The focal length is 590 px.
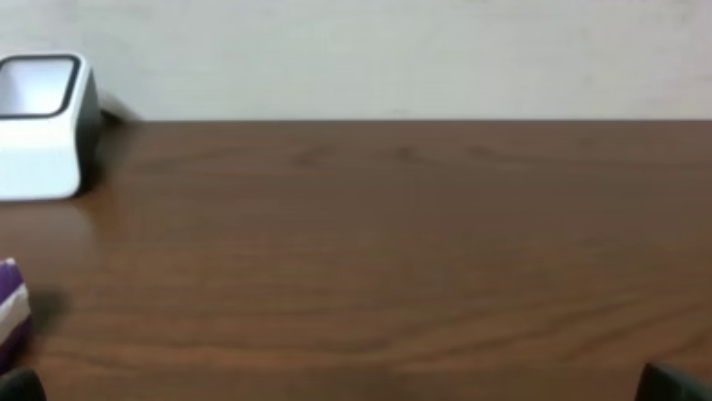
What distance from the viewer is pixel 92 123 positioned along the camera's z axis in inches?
19.99

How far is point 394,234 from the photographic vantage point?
435 millimetres

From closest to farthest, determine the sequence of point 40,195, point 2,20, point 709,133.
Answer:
point 40,195 < point 2,20 < point 709,133

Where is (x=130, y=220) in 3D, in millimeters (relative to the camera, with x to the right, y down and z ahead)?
(-173, 15, 441)

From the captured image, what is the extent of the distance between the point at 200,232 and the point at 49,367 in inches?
5.73

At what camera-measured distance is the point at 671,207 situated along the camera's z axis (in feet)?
1.566

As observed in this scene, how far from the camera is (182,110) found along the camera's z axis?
23.60 inches

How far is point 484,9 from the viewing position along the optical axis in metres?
0.571

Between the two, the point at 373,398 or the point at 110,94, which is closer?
the point at 373,398

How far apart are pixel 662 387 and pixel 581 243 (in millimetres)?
362

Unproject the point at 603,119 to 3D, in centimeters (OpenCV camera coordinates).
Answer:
(26.5, -8.7, 63.7)

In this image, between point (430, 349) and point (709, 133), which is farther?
point (709, 133)

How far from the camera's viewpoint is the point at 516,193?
49.1 cm

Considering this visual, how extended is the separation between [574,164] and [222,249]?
12.91 inches

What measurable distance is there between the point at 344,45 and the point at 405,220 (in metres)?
0.217

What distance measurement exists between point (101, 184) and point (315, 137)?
20.5cm

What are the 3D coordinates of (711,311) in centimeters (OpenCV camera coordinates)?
(22.1, 6.9, 36.9)

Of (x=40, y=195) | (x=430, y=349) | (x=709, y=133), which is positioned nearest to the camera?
(x=430, y=349)

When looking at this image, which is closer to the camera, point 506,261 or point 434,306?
point 434,306

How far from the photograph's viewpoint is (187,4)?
1.795 ft

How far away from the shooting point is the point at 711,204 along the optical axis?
0.485 metres

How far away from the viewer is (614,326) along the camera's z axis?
0.354 meters

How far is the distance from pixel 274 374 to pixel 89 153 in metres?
0.286
